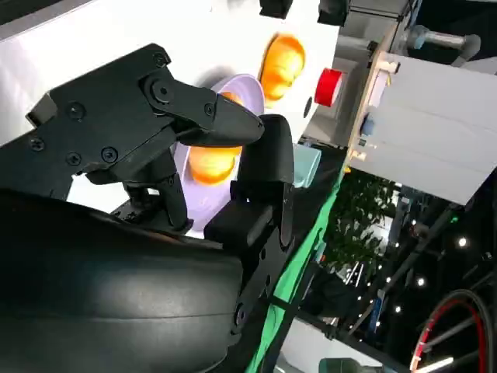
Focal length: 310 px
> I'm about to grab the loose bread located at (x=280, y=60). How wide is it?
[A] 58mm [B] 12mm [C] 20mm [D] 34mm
A
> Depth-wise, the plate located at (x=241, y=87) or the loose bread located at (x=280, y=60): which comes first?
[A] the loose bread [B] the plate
B
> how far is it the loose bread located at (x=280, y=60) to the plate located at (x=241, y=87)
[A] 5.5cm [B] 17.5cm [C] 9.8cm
C
